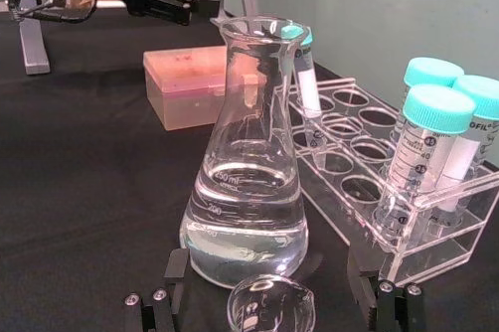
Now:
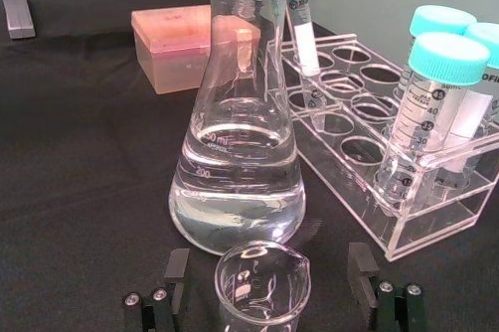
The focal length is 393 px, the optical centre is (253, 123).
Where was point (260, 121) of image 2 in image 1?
[267, 161]
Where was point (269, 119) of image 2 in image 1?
[276, 159]
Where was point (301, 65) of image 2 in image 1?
[304, 107]
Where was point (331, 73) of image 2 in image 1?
[332, 115]
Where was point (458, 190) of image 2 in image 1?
[451, 228]
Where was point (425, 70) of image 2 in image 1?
[418, 119]
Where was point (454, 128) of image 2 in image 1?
[446, 170]
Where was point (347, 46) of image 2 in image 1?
[346, 89]
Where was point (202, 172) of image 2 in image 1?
[213, 208]
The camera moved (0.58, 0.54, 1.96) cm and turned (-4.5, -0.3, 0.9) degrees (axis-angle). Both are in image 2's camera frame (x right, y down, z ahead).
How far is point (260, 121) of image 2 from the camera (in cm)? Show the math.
Same point in image 1: (267, 161)
Lens distortion: small
With the camera's turn undone = (267, 161) rotated by (4.5, 0.3, -0.9) degrees = (269, 130)
Disparity in x = 269 − 260 = 9 px, too small to triangulate
Depth by eye ≈ 20.0 cm
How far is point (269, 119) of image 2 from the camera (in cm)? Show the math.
Same point in image 1: (276, 159)
Lens distortion: small
With the camera's turn undone = (276, 159) rotated by (4.5, 0.3, -0.9) degrees = (278, 128)
Disparity in x = 278 − 269 = 9 px, too small to triangulate
Depth by eye ≈ 20.2 cm
